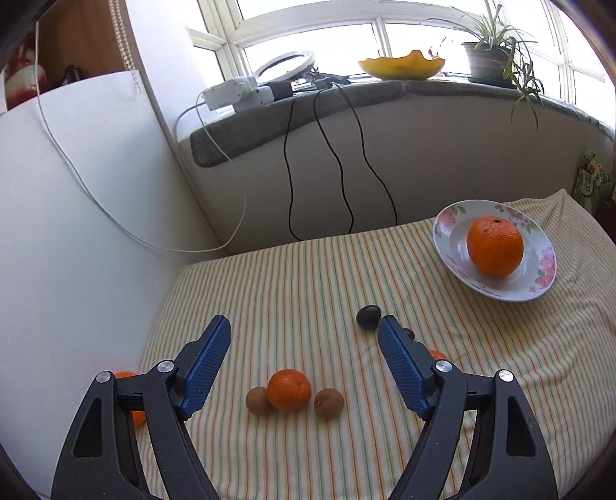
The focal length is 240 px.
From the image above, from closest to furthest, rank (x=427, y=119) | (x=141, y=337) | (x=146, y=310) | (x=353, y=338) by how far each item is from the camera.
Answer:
(x=353, y=338)
(x=141, y=337)
(x=146, y=310)
(x=427, y=119)

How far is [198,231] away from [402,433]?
494 millimetres

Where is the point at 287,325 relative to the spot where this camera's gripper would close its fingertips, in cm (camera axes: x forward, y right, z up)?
(12.2, -1.8, -4.1)

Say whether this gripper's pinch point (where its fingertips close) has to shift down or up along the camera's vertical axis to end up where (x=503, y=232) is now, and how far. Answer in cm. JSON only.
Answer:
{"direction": "up", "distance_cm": 6.0}

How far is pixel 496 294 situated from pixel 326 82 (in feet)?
1.409

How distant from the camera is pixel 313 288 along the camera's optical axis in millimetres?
277

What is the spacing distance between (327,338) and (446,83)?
19.25 inches

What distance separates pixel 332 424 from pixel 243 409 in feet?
0.282

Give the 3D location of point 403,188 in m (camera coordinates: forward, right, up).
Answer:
(0.448, 0.208, 0.142)

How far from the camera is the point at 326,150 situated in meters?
0.392

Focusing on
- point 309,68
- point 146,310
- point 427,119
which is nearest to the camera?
point 146,310

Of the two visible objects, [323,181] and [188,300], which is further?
[323,181]

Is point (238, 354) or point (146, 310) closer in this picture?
point (238, 354)

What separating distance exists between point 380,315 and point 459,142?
40.6 centimetres

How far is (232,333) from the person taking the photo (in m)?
0.257

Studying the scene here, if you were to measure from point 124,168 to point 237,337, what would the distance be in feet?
1.021

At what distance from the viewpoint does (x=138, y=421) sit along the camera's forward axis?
6.54 inches

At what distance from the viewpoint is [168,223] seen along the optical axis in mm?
380

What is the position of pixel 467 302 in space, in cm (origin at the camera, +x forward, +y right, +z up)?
(20.5, 17.4, -5.0)

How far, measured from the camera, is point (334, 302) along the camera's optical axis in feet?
0.837

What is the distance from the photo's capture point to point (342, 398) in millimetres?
167

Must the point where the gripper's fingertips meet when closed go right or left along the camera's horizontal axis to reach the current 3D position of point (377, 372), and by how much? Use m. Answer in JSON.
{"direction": "right", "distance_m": 0.066}

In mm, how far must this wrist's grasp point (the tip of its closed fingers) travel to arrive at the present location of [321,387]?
104

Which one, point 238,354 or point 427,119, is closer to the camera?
point 238,354

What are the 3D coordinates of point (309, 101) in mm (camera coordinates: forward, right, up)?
(341, 10, 263)

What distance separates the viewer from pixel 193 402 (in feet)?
0.206

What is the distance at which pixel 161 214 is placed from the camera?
0.364 meters
